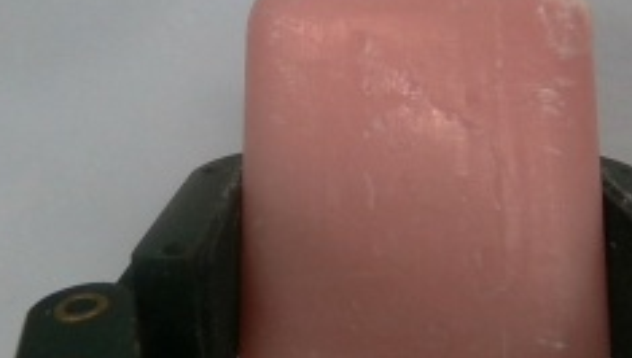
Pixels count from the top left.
Are the camera and the point at [493, 100] more than 4.2 cm apart?
Yep
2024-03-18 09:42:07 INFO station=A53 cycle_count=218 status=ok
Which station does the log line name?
The log line names station A53.
Give the depth of the point at [547, 283] relative to the camera.
7.1 cm
Is the separation between the pink soap bar @ [428, 235] and the camera under 3.1 cm?
Nope
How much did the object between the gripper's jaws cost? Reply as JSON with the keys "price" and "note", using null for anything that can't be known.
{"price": null, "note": "The price can't be told from the photo."}
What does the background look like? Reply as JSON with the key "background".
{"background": "plain pale grey"}
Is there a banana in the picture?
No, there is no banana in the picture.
